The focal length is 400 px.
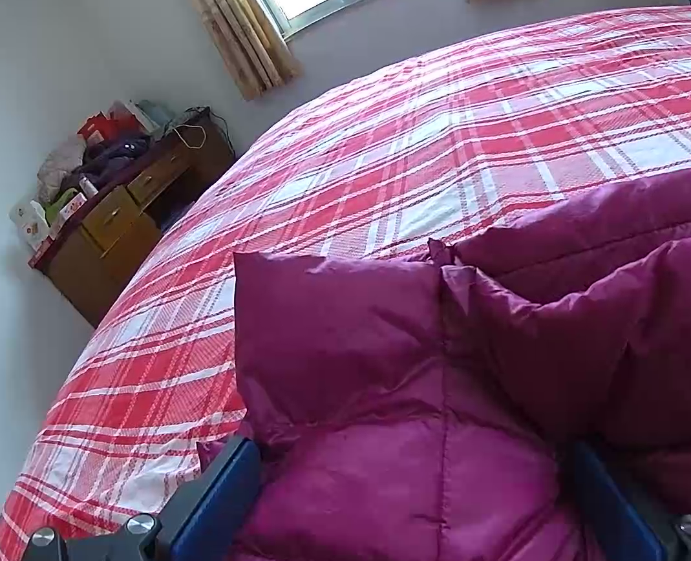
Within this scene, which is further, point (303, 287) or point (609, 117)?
point (609, 117)

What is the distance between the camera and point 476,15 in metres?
1.503

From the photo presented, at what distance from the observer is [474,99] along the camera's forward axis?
0.400 meters

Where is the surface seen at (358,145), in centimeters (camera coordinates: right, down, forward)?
(1.1, -15.6, 44.8)

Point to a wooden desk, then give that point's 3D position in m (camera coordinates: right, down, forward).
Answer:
(111, 232), at (-1.012, -0.231, 1.509)

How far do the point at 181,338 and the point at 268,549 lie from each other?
24.7 centimetres

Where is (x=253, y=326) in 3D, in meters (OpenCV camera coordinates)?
(-0.028, 0.013, 0.118)

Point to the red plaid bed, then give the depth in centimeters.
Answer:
[474,141], 30.4 centimeters

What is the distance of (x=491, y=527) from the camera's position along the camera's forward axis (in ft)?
0.235

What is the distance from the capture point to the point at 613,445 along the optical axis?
76 millimetres

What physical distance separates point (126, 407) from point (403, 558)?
0.923 ft

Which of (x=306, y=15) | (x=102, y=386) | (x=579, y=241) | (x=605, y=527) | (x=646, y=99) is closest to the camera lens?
(x=605, y=527)

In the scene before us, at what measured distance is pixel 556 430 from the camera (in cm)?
8.7

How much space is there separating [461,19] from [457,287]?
195.3cm

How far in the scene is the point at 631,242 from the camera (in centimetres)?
8.0

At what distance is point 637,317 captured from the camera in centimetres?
6.7

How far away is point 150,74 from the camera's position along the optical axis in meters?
2.061

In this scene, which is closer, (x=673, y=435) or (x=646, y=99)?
(x=673, y=435)

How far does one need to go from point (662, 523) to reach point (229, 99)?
248.1 cm
